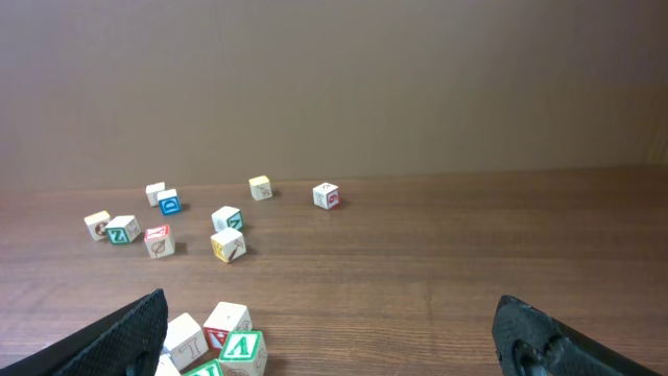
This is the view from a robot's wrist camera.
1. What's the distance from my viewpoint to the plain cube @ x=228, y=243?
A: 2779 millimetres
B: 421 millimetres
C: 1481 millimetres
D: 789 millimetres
B
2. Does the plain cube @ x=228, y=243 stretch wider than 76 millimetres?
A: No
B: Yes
A
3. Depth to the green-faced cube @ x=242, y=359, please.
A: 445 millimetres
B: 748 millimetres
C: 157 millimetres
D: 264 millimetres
D
